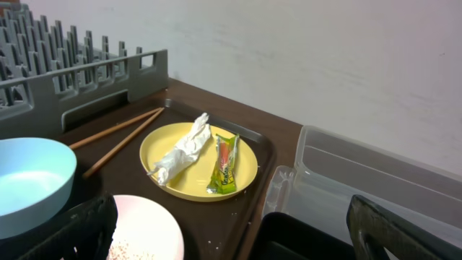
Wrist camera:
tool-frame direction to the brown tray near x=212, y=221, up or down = down
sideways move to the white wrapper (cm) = left 7
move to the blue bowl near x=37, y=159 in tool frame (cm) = left 23, then down 8, then forward 17
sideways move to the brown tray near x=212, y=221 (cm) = left 2
